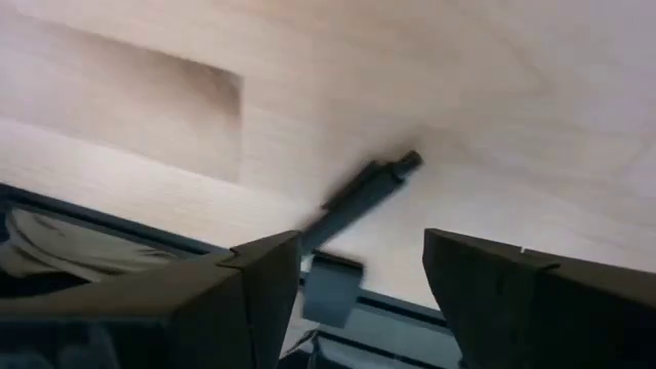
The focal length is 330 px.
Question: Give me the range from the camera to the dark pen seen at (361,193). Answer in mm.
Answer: ~114 mm

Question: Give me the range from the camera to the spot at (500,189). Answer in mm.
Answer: ~108 mm

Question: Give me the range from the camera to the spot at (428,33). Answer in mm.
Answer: ~84 mm

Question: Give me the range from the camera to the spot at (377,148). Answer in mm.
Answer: ~109 mm

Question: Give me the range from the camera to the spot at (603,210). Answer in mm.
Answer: ~104 mm

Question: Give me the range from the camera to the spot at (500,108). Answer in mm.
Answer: ~92 mm

